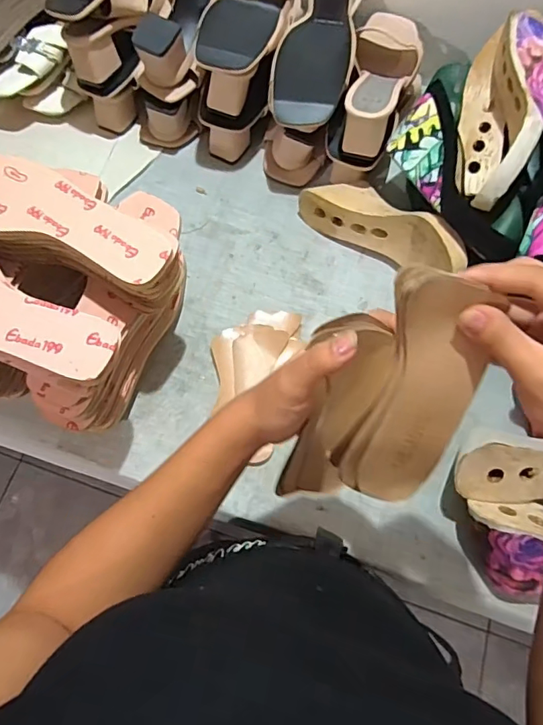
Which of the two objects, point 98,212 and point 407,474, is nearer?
point 407,474

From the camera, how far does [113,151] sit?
71.0 centimetres

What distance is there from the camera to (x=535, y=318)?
28.0cm

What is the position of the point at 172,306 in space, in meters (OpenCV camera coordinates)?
(-0.117, -0.067, 0.589)

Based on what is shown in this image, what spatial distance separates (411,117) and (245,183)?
23.3 centimetres

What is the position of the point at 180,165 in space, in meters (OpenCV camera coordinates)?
(-0.132, -0.285, 0.710)

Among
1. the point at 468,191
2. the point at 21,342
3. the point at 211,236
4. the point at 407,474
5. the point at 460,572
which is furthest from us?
the point at 211,236

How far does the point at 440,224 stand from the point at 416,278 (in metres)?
0.35

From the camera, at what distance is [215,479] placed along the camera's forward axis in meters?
0.33

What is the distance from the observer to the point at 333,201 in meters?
0.63

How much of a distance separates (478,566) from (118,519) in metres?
0.38

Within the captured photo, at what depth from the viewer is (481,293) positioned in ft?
0.85

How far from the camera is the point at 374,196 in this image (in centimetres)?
63.7

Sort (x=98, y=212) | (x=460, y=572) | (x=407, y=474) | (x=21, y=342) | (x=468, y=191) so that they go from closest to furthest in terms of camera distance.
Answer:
(x=407, y=474) < (x=21, y=342) < (x=98, y=212) < (x=460, y=572) < (x=468, y=191)

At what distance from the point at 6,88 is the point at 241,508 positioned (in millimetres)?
651

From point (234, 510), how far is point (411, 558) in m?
0.19

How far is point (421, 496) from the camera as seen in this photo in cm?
55.9

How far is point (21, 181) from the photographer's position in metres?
0.47

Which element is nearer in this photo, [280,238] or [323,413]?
[323,413]

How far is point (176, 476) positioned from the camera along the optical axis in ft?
1.07

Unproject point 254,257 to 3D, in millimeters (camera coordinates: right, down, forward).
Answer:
(-24, -141, 662)

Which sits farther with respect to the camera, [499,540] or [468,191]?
[468,191]

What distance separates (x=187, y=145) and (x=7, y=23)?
0.960ft
